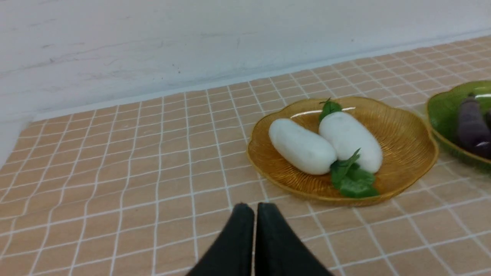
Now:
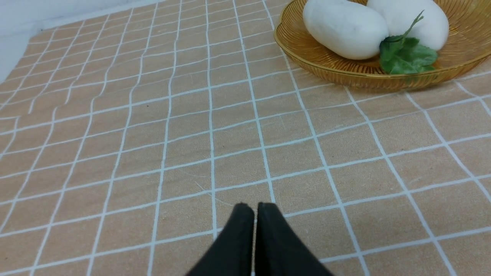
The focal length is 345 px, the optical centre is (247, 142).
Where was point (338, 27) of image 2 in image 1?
[299, 150]
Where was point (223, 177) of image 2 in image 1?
out of view
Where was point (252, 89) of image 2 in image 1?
[229, 197]
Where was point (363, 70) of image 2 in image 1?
[319, 184]
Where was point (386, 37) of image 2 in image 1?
[335, 161]
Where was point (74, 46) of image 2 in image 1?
[63, 142]
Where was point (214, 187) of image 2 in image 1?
out of view
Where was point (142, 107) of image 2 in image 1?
[132, 212]
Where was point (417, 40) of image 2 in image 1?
[358, 165]
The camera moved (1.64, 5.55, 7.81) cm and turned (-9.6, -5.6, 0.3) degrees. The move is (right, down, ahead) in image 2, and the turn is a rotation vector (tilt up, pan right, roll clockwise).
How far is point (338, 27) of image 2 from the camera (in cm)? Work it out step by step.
Same point in image 1: (299, 150)
Lens distortion: small
Without the rotation = (299, 150) rotated by (9.6, 5.6, -0.3) degrees = (335, 91)
Shift in y = 91 - 27 = 64 px
Pixels from centre = 91 - 142 = -51 px
Depth = (focal length · move down - pixels from centre · move ahead) / shift = (345 · 5.55 - (-51) · 7.81) / 64 = (1914.75 - (-398.31)) / 64 = 2313.06 / 64 = 36.1 cm
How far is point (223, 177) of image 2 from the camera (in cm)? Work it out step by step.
Same point in image 1: out of view, so can't triangulate
Depth by eye ≈ 30.0 cm
